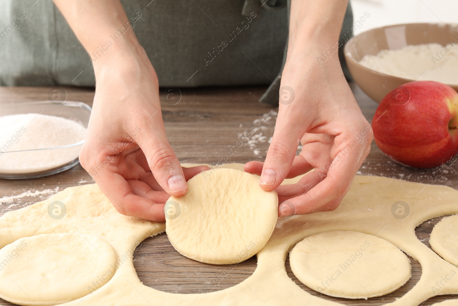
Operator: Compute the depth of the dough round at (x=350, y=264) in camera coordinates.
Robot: 0.384m.
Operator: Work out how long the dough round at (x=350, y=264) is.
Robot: 0.084m.
